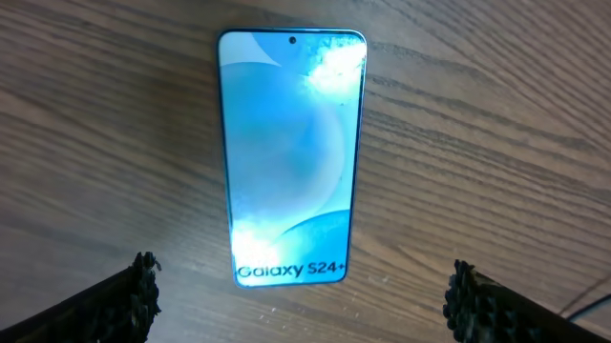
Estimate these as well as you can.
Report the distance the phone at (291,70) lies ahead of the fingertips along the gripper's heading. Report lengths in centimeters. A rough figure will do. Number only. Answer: 9
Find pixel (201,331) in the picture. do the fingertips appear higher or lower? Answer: higher
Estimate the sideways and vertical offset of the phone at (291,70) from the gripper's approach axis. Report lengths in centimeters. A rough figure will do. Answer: left 1; up 5
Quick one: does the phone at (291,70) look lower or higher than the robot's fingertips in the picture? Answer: higher
